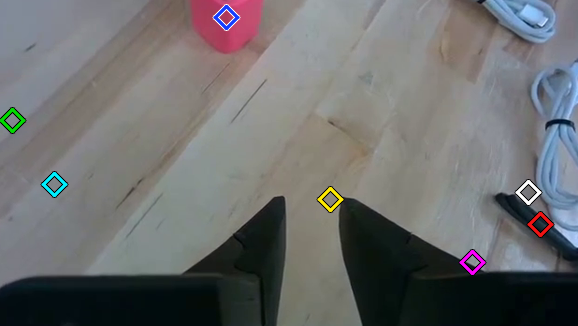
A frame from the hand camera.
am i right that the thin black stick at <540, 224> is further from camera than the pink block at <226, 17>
Yes.

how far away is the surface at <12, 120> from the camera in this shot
About 14.8 centimetres.

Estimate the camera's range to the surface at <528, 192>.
About 19.7 centimetres.

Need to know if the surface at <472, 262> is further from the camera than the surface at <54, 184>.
Yes.

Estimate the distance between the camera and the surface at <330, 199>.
About 16.8 centimetres.

